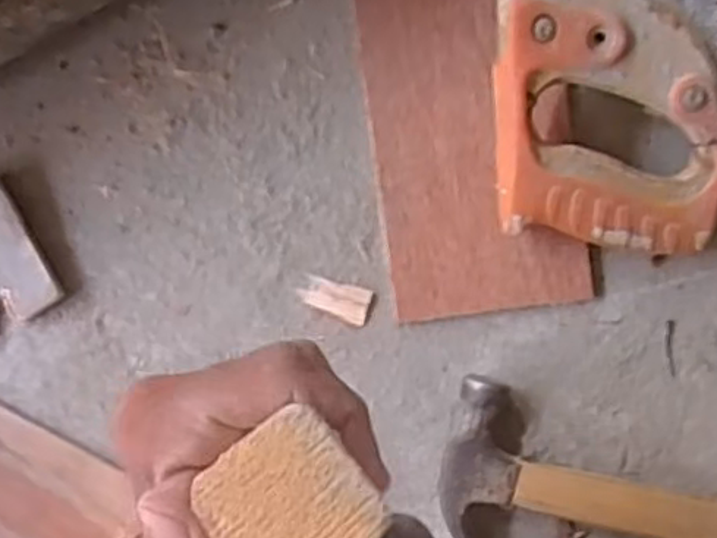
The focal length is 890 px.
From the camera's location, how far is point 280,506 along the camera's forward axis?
20.3 centimetres

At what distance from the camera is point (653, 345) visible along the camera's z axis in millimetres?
450

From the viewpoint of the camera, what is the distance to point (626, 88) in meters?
0.418

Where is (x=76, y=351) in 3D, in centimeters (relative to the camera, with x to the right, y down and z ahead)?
(-14.9, 4.8, 50.6)

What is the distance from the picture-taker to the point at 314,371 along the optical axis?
0.274m

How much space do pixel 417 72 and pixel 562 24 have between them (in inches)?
3.44

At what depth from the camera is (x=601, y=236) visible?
43.0cm

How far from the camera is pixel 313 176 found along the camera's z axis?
0.485 m

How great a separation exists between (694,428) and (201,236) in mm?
280

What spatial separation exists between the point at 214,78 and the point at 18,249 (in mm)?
133

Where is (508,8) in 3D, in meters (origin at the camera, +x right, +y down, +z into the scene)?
(0.069, -0.113, 0.412)

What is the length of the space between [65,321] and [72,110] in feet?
0.358

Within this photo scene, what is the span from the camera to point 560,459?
0.453 m

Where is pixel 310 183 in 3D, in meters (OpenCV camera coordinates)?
(-0.022, -0.041, 0.485)

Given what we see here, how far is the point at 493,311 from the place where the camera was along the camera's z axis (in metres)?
0.462

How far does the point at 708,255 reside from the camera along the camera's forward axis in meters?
0.449

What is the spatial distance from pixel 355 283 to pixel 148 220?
0.369 ft
